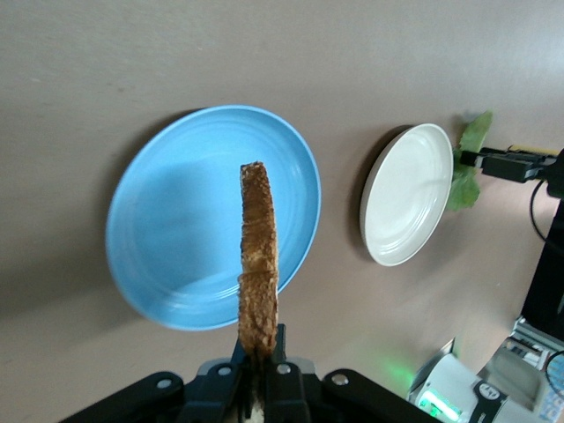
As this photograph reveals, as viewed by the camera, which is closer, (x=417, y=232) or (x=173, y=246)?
(x=173, y=246)

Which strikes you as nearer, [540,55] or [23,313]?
[23,313]

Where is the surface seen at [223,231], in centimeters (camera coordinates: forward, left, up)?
(31.3, 5.6, -1.5)

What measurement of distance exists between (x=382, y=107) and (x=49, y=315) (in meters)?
0.390

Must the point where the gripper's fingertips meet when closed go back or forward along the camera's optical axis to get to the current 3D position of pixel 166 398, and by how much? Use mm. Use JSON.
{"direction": "back", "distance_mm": 60}

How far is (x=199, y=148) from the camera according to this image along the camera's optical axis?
27.5 cm

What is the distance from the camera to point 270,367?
120 mm

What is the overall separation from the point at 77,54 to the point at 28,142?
0.063m

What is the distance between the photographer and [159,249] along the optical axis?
0.910ft

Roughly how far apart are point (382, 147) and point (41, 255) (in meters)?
0.371

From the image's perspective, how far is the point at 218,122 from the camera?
0.899 ft

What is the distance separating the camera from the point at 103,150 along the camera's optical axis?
0.781ft

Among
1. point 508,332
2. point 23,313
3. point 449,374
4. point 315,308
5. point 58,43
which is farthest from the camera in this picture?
point 508,332

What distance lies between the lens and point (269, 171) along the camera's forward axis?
325 mm

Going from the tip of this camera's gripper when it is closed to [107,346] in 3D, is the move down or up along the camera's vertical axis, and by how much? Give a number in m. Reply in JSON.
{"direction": "down", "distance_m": 0.048}

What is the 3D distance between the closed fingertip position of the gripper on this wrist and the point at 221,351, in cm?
22.7

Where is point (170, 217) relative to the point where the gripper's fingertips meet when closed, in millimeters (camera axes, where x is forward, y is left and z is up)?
(113, 82, 61)

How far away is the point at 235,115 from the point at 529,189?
0.894 meters

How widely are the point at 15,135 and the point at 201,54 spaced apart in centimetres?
13.6

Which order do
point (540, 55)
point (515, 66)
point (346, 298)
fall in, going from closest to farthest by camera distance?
point (346, 298)
point (515, 66)
point (540, 55)

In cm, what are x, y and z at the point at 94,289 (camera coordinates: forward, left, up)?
(26.3, 14.7, -5.8)

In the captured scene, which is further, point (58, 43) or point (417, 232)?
point (417, 232)

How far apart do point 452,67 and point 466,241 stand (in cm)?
37.9

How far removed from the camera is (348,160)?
0.400 meters

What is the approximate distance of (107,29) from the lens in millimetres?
218

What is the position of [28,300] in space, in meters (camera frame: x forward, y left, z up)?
(0.236, 0.179, -0.059)

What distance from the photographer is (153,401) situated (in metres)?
0.101
